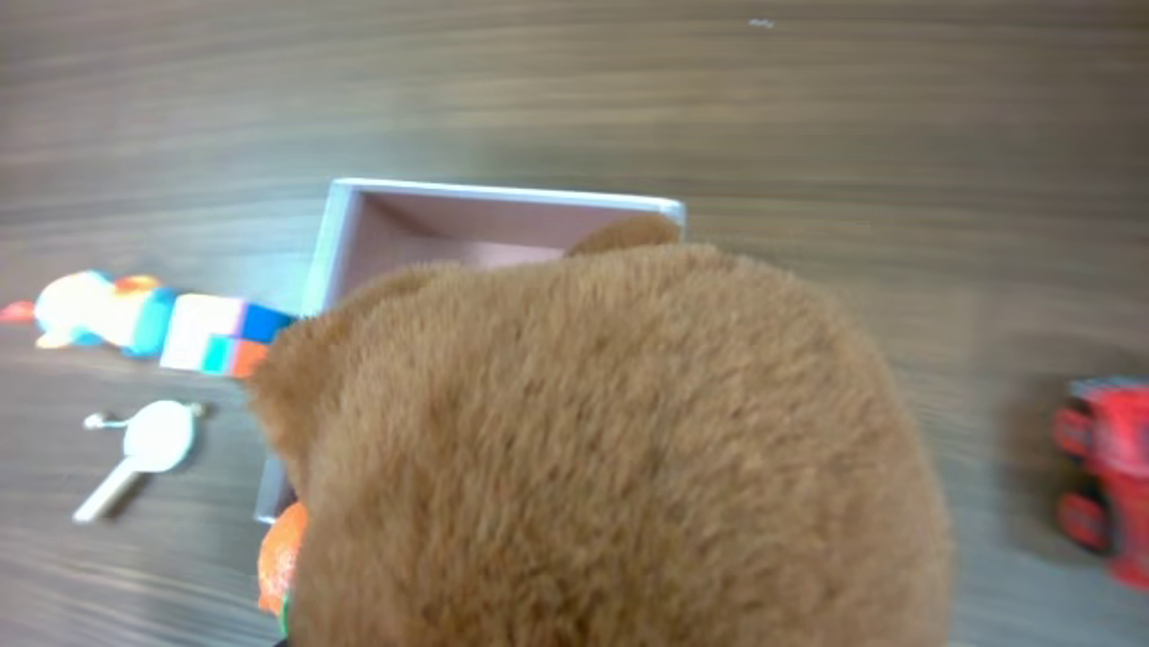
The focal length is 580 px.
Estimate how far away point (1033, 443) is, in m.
0.315
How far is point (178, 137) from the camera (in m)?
0.489
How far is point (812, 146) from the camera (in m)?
0.374
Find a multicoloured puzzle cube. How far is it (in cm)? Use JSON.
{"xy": [221, 329], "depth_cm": 38.0}
